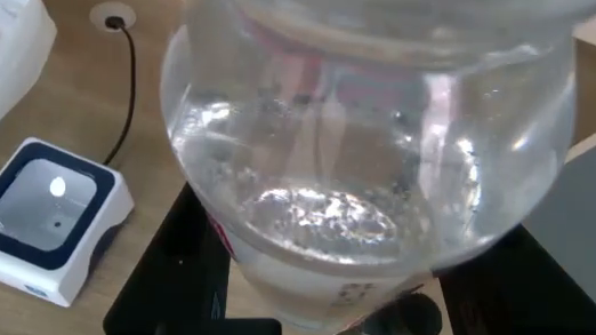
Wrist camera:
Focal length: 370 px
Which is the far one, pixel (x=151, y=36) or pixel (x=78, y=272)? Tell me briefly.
Probably pixel (x=151, y=36).
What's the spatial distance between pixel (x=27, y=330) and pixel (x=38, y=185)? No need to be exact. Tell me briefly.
roughly 5 inches
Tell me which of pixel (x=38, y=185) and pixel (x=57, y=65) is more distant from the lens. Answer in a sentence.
I'd go with pixel (x=57, y=65).
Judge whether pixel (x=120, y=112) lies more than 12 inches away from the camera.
Yes.
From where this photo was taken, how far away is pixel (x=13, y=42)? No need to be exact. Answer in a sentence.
It's 14 inches away.
